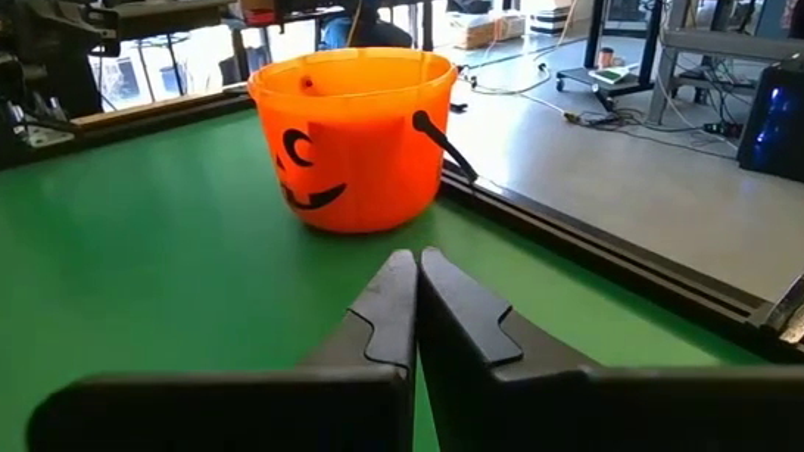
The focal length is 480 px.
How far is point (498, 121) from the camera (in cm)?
316.8
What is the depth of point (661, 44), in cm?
285.9
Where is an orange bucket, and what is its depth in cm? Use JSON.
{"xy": [343, 99], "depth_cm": 33.9}
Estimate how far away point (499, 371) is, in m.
0.057
